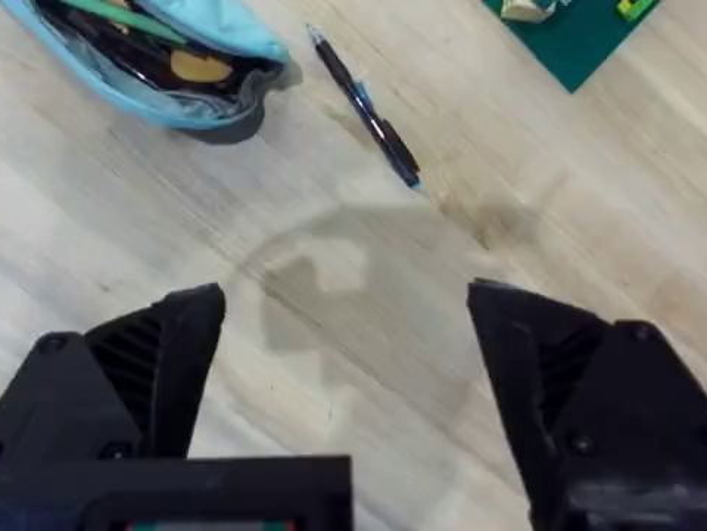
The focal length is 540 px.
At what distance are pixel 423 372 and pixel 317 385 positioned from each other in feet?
0.28

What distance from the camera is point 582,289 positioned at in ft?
1.44

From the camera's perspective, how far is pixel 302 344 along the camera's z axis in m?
0.43

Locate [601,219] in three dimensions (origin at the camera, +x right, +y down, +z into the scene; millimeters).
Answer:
(198, -37, 434)

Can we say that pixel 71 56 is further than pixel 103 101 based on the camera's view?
No

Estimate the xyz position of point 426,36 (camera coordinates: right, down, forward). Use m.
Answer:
(0.055, -0.175, 0.409)

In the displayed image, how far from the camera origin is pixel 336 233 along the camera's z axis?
42.0 centimetres

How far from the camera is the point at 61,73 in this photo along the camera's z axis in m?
0.39

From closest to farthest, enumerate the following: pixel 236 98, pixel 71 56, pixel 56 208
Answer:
1. pixel 71 56
2. pixel 236 98
3. pixel 56 208

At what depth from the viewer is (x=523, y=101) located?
1.376 feet

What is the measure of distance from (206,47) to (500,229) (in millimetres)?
255

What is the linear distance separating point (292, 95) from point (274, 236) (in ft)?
0.36

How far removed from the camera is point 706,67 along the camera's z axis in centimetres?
42.7

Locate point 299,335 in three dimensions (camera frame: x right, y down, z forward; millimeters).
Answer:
(-43, 55, 426)

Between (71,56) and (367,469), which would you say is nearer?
(71,56)

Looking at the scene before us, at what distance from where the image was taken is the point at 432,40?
410mm

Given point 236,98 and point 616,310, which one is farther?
point 616,310

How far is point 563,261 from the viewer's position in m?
0.43

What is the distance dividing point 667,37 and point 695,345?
0.815 ft

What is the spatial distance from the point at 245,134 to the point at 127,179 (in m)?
0.10

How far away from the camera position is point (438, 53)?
411 mm

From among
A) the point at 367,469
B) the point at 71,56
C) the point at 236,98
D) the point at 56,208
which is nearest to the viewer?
the point at 71,56

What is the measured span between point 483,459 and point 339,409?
127 mm
